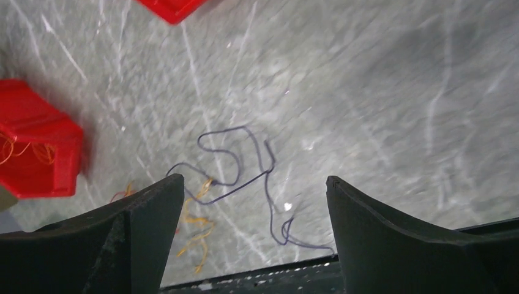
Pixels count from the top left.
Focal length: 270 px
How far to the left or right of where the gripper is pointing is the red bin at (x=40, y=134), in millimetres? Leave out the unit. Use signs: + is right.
-288
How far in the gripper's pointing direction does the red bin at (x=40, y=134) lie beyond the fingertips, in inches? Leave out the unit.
5.9
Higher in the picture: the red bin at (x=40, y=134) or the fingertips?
the red bin at (x=40, y=134)
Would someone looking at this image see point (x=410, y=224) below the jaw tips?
yes
